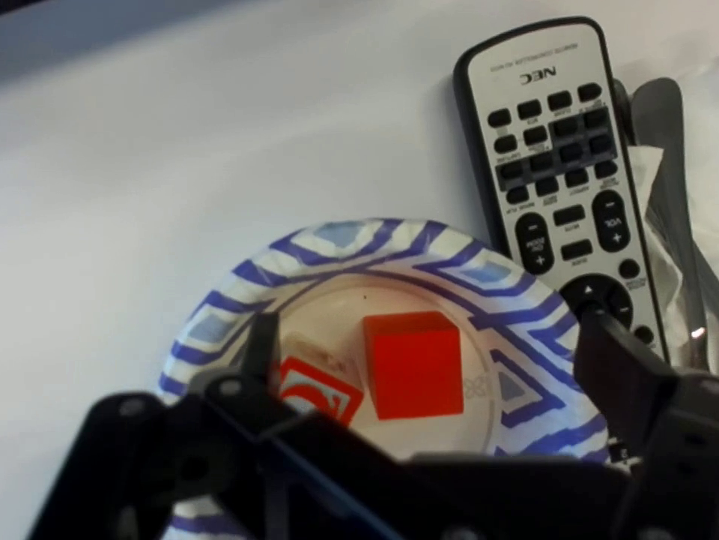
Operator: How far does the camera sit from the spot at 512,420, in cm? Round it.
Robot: About 21 cm from the camera.
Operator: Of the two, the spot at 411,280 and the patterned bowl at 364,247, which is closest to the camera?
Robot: The patterned bowl at 364,247.
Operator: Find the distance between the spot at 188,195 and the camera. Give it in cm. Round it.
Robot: Depth: 19 cm.
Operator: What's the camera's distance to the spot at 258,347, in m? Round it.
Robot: 0.13 m.
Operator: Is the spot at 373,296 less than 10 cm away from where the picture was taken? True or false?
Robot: False
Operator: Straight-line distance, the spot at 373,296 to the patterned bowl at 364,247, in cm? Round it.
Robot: Roughly 4 cm in a straight line.
